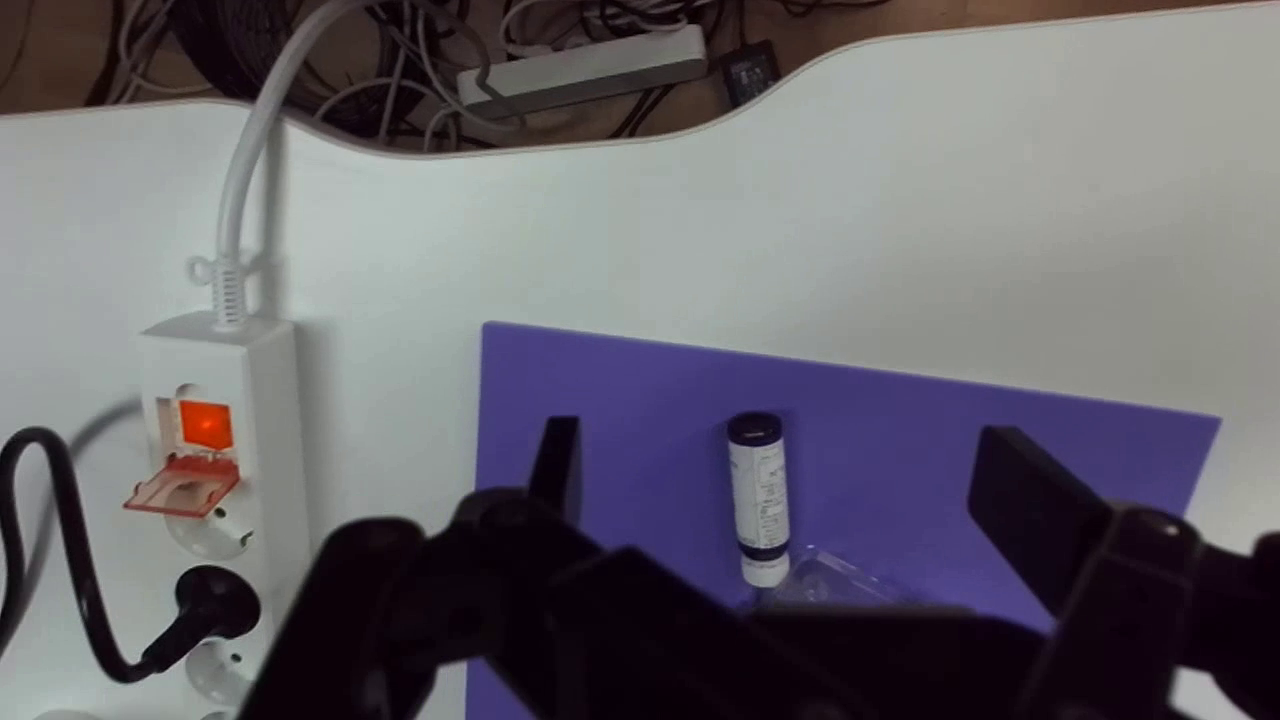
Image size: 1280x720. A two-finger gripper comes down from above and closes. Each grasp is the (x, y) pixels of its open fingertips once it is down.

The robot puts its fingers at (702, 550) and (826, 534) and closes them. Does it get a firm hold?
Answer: Yes

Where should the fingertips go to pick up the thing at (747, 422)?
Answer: [[710, 513], [809, 505]]

